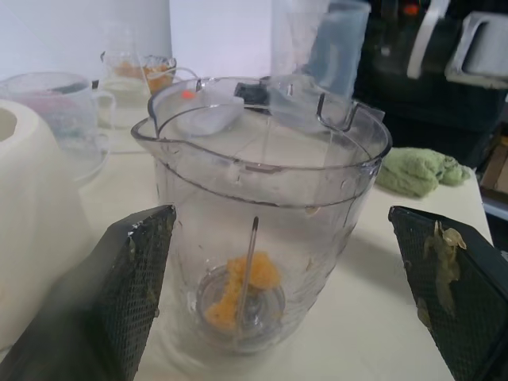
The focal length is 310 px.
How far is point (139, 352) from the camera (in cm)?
7.2
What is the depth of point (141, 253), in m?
0.073
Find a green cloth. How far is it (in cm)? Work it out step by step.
Pixel: (411, 172)
Edge pixels: (416, 196), (432, 150)
Span in the image = sqrt((432 - 416)^2 + (196 - 150)^2) = 49 px
Actual span ≈ 7.3 cm
Distance from the camera = focal length * actual span / span in the image = 310 * 7.3 / 49 = 46.2 cm
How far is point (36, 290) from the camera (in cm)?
19.8
